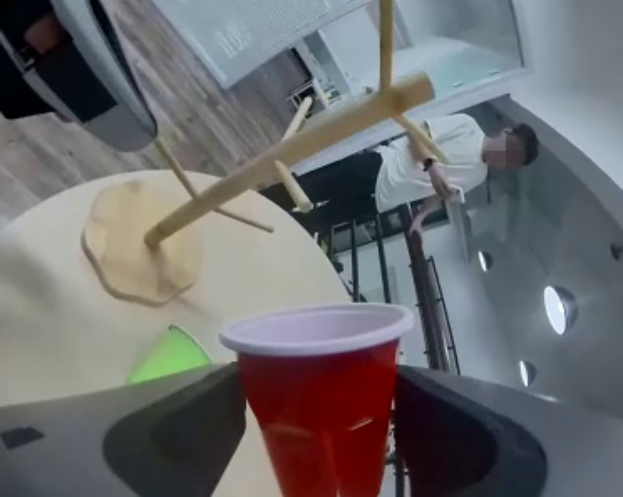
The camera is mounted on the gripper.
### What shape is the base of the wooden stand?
It is a flat, roughly round piece with a scalloped, wavy edge.

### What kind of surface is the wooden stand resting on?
A pale, round tabletop

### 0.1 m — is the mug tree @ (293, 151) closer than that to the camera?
no

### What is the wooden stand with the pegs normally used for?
Hanging mugs or cups

